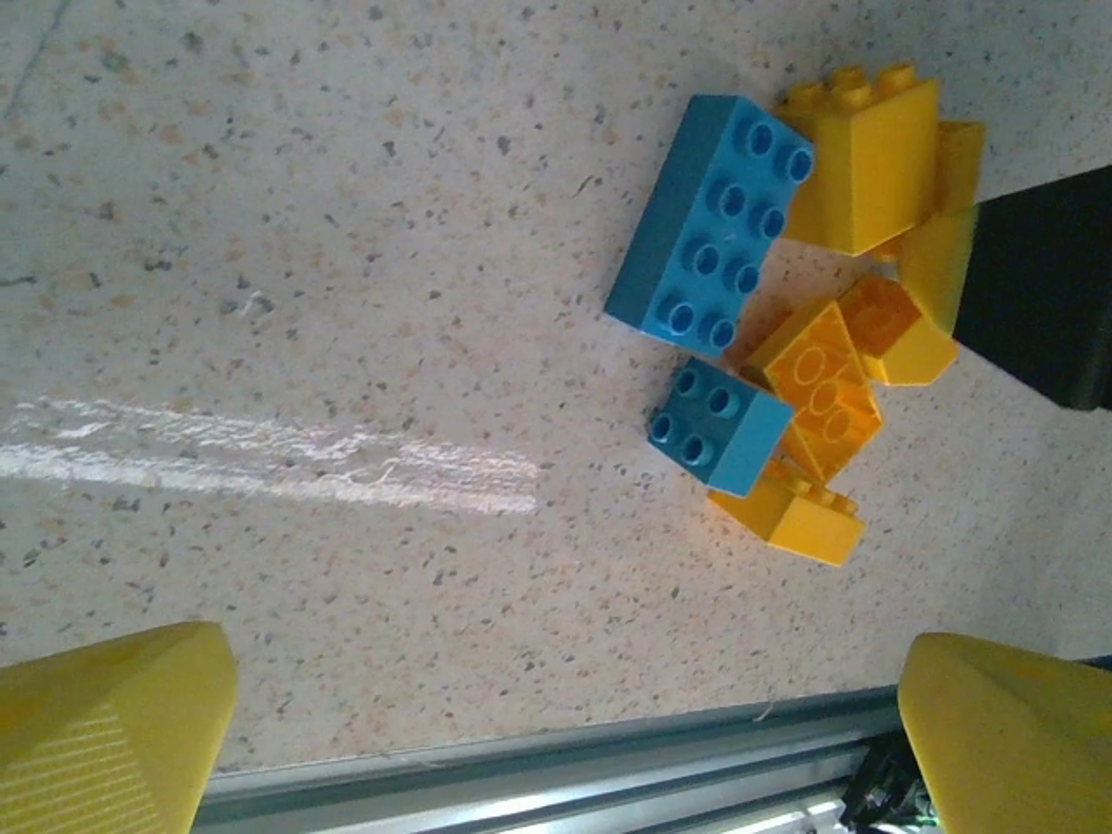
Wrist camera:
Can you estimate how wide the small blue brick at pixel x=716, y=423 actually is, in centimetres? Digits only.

3.6

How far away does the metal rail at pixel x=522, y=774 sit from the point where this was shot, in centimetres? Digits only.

26.7

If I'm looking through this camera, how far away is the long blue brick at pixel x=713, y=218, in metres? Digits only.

0.177

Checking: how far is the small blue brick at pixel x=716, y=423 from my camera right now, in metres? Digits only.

0.200

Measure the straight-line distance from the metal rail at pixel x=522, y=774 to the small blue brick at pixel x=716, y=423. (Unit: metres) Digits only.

0.167

